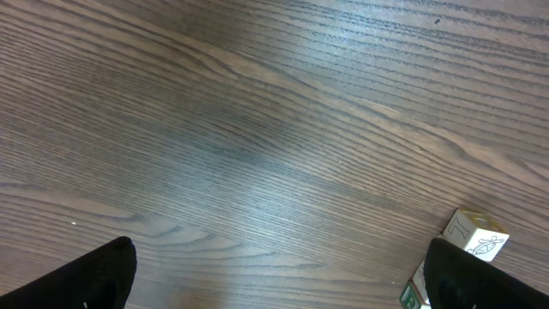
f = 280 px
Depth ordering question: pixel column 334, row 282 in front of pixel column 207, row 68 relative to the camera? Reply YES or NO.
NO
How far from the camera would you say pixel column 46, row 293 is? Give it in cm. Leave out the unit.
6.0
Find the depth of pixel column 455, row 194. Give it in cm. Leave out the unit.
24.6
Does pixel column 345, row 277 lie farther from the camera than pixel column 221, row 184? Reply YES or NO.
YES
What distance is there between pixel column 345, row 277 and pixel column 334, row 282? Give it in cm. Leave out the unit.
1.3
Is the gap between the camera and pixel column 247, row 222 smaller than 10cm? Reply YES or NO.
NO
